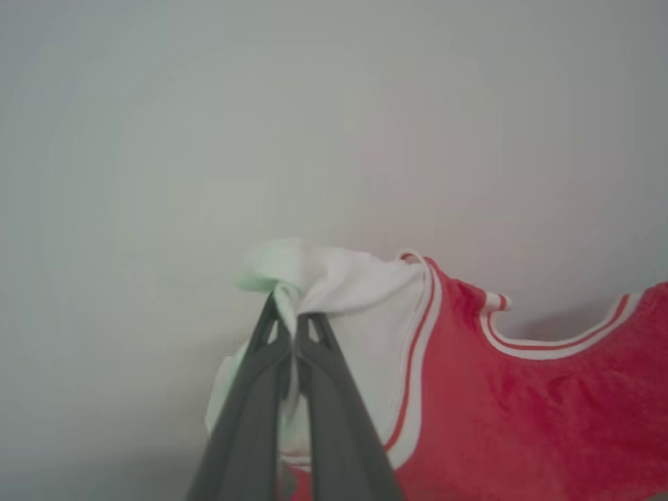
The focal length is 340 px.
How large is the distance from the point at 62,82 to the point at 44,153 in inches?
1.50

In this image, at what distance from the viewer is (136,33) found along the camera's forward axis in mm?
157

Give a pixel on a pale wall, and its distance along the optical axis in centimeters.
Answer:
[132,140], 16.3 centimeters

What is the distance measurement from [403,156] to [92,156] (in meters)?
0.17

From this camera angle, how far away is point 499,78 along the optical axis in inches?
7.15

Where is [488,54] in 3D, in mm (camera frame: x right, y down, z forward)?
(76, -97, 177)

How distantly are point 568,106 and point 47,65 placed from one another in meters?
0.27

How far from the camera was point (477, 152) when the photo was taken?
211 millimetres

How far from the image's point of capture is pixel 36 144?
0.15 meters

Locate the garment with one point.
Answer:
(550, 403)

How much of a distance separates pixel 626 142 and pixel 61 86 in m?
0.32

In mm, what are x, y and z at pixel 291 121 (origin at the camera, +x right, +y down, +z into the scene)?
(-21, -65, 172)

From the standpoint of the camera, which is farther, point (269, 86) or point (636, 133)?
point (636, 133)

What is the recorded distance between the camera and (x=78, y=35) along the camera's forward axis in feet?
0.50

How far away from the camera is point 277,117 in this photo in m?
0.17

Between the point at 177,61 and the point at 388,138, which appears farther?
the point at 388,138

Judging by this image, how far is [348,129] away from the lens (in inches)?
7.12

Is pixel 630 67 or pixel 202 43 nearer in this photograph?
pixel 202 43

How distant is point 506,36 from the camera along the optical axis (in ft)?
0.58
